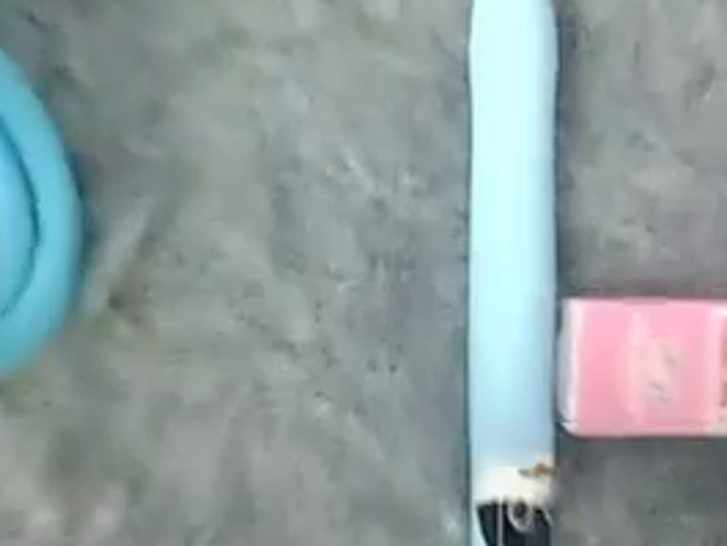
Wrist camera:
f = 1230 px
distance camera the surface at (599, 341)
A rough figure will do. Reply in plain English.
Approximately 15 centimetres.
Give me the depth of the surface at (220, 388). A rough figure will do. Reply in plain English.
17 centimetres from the camera.
Give the depth of the surface at (580, 152) relative to the camera. A rough figure will do. Reply in plain English.
About 17 centimetres from the camera.
Could you tell me how far apart the surface at (533, 338) and the surface at (580, 152) really are? A rough figure will do. Reply in plain English.
approx 3 centimetres
Give me the depth of the surface at (533, 338). A rough figure will do. Reply in plain English.
That's 16 centimetres.
